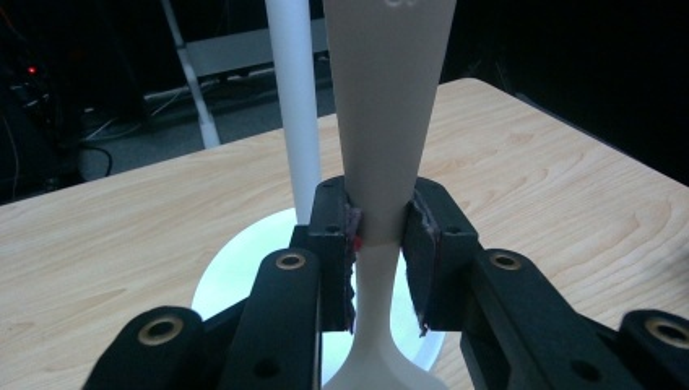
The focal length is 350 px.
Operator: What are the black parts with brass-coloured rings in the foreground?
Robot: They are the jaws of a gripper.
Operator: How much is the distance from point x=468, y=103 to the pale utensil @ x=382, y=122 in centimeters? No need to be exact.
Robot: roughly 52 cm
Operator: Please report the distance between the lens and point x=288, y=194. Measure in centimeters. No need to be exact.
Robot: roughly 40 cm
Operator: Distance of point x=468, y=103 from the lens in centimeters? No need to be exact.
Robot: roughly 54 cm
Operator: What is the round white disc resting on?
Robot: The round white disc is resting on a table with a light wood-grain top.
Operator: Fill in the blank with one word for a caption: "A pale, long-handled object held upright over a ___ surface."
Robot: Wooden
